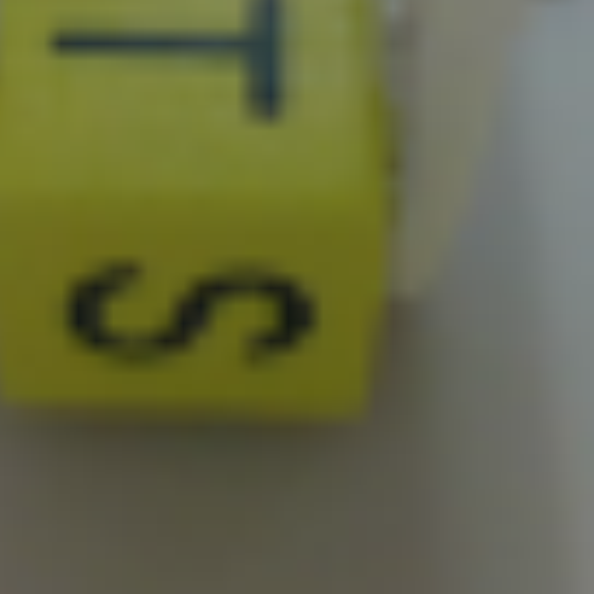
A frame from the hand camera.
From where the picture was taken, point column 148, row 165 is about 15.6 cm away.
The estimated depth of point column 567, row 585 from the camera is 16.7 cm.
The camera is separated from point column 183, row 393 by 17.3 cm.
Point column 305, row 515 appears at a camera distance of 17.1 cm.
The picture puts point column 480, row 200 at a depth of 19.1 cm.
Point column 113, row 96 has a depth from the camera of 15.9 cm.
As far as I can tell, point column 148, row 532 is 17.0 cm from the camera.
